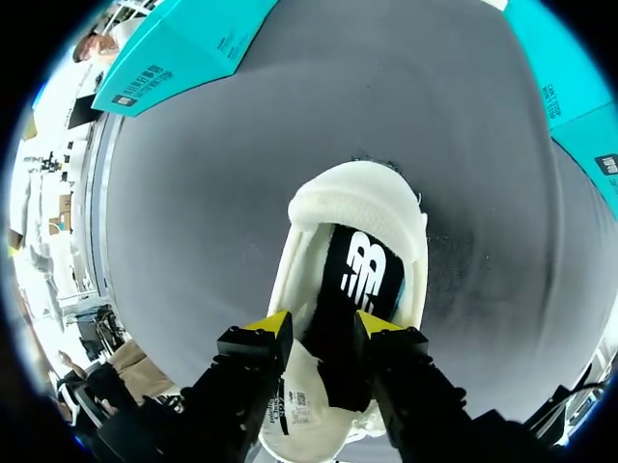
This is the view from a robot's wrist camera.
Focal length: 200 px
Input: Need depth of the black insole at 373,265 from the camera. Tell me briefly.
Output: Roughly 129 mm from the viewpoint.
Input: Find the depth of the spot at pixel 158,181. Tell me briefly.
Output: 228 mm, roughly.
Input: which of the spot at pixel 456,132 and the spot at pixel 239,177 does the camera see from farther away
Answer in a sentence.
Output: The spot at pixel 239,177 lies farther out.
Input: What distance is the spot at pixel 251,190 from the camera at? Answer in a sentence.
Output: It's 189 mm away.
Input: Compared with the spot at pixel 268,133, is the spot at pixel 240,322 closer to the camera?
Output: No
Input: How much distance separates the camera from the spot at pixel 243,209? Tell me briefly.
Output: About 193 mm from the camera.
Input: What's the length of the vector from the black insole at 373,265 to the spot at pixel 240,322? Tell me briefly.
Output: Somewhere around 177 mm.
